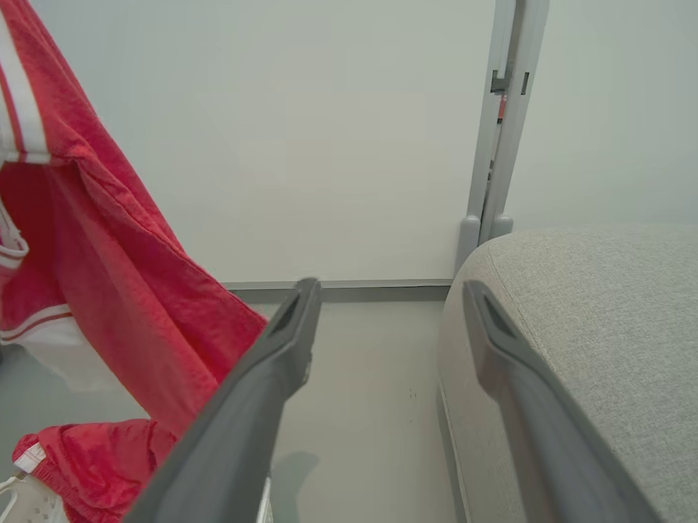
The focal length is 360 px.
| the point at (142, 128) depth (centimetres) | 64.2 |
| closer one (the seat @ (640, 363), the point at (536, 217)) | seat @ (640, 363) |
| depth of the point at (286, 333) (centimetres) | 8.8 |
| larger camera distance the point at (457, 407) or the point at (117, 416) | point at (117, 416) |
| 3D dist the seat @ (640, 363) to the point at (660, 95) (centimetres) | 59.1 |
